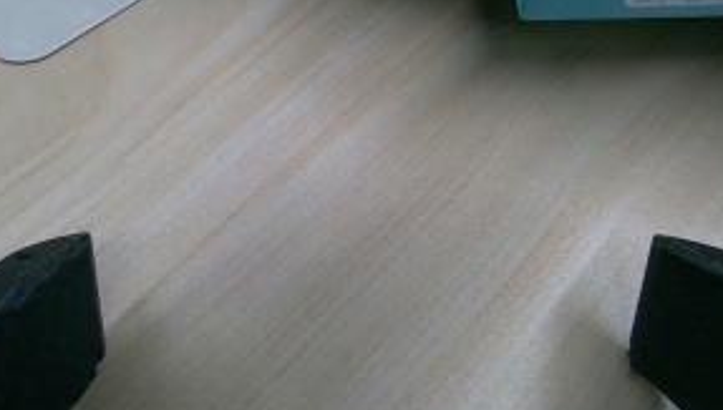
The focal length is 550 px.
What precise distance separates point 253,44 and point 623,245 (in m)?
0.092

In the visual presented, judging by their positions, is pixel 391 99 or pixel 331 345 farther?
pixel 391 99

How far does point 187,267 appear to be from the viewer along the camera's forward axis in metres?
0.102

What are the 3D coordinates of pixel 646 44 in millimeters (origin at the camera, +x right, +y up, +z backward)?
(68, 39, -137)

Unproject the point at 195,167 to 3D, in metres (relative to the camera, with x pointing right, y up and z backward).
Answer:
(-0.035, 0.008, -0.112)

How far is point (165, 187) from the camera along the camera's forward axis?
11.0 cm

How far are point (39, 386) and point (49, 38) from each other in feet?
0.309

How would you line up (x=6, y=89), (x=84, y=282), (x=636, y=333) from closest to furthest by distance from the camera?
(x=84, y=282), (x=636, y=333), (x=6, y=89)

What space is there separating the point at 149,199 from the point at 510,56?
88 mm

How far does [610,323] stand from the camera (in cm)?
10.3

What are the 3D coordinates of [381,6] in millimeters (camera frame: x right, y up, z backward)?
(5, 49, -138)

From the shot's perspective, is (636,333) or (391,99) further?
(391,99)

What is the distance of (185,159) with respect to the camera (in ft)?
0.371

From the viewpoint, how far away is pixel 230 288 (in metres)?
0.101

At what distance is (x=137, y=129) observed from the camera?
116 millimetres

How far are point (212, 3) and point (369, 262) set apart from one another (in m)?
0.078

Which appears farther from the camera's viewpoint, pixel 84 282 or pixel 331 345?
pixel 331 345

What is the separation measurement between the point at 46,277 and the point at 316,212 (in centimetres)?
5.4

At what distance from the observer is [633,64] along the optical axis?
134mm

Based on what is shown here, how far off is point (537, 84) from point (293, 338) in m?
0.080

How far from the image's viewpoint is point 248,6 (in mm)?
135

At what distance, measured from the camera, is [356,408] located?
93 mm

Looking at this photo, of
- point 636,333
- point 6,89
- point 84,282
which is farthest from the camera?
point 6,89
